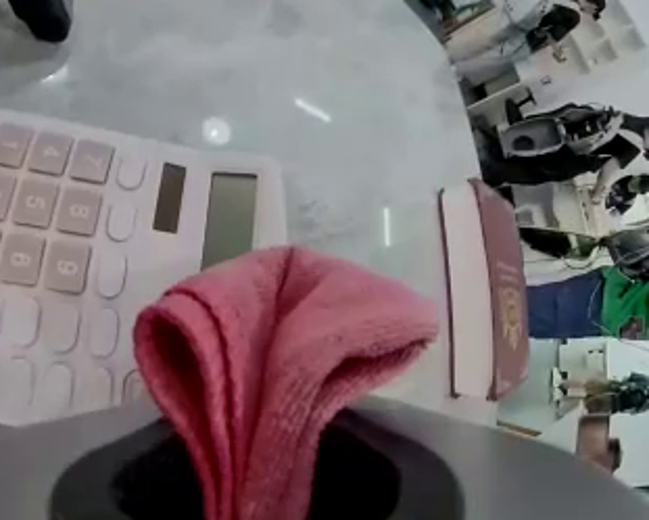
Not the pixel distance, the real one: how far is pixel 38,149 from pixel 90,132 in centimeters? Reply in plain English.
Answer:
approx 2.3 cm
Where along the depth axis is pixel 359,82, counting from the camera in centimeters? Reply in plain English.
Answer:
Roughly 27.7 cm from the viewpoint.
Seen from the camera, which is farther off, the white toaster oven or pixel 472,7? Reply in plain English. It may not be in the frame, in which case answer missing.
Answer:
missing
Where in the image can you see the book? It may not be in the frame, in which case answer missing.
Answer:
489,285
